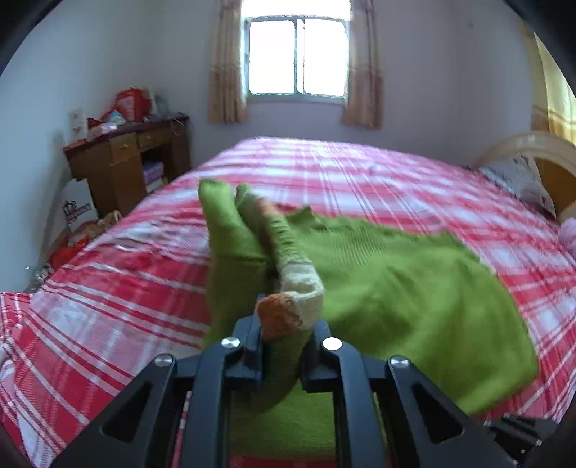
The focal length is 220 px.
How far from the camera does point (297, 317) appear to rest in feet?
0.295

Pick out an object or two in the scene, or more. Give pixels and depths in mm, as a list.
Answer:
- desk (126, 162): 1154 mm
- curtains (225, 72): 1507 mm
- bedspread (360, 169): 641 mm

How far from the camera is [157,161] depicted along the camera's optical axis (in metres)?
1.657

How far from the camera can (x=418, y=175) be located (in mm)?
678

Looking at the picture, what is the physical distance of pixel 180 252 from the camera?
242 millimetres

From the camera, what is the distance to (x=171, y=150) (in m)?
1.682

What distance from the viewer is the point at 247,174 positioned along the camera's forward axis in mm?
535

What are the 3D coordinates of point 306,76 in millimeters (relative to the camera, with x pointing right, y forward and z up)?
(248, 1620, 1573)

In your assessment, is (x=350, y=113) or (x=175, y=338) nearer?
(x=175, y=338)

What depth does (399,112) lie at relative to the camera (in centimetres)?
155.9

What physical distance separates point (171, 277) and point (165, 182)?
1.896 m

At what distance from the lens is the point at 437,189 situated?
55.5cm

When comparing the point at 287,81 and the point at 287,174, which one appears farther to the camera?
the point at 287,81

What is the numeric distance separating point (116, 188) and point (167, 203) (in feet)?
3.828

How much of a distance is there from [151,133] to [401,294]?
73.64 inches

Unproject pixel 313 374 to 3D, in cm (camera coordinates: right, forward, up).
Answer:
(1.2, 6.8, -4.6)

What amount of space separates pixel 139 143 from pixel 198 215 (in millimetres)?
1473

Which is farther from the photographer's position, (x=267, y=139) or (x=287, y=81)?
(x=287, y=81)
